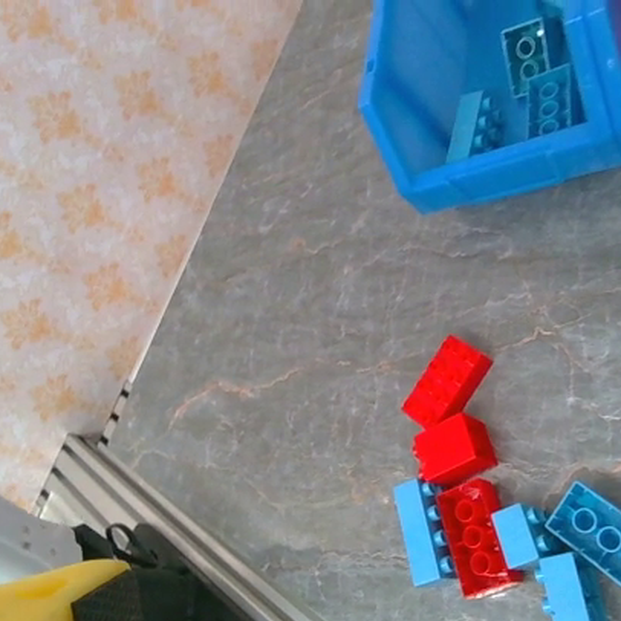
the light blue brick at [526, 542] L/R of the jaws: right
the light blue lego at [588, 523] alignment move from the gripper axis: 109 mm right / 151 mm down
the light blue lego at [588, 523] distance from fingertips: 264 mm
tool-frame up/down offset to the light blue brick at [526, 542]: 159 mm down
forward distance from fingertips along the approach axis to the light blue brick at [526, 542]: 182 mm
